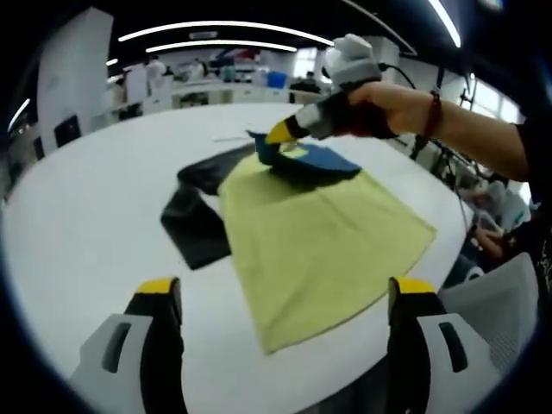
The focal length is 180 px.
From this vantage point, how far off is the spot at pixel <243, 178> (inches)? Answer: 12.9 in
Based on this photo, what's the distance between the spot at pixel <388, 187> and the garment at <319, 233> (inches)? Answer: 10.3 in
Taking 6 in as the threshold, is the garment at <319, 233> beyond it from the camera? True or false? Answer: True
